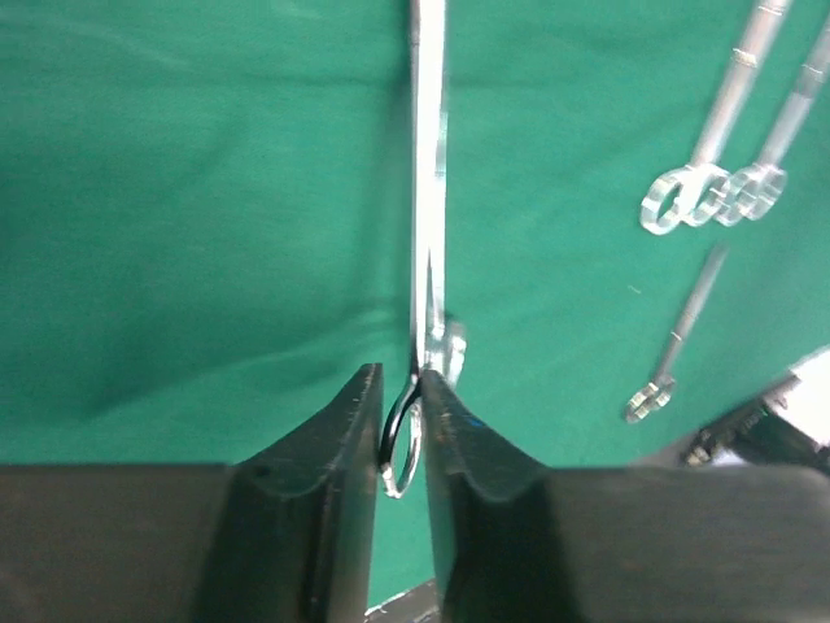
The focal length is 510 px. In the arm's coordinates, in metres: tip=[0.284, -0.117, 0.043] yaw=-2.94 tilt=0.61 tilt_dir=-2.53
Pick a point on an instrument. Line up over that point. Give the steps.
Instrument: pixel (436, 338)
Going straight down, the gripper lands at: (359, 331)
Gap right in the picture: about 0.029 m
Gap up in the picture: about -0.013 m
Picture right, in the arm's axes = (cos(yaw), sin(yaw)) = (cos(-2.94), sin(-2.94)) = (-0.980, -0.200)
Picture up, in the arm's axes = (-sin(yaw), cos(yaw)) = (0.200, -0.980)
Move = gap right * picture right + gap up * picture up = 0.029 * (-0.980, -0.200) + (-0.013) * (0.200, -0.980) = (-0.031, 0.007) m
Target = tip + move = (0.284, -0.117) + (-0.031, 0.007) = (0.253, -0.110) m
Length of the move = sqrt((-0.031)^2 + 0.007^2) = 0.032 m
Lined up to begin with (within 0.02 m)? 0.032 >= 0.02, so no
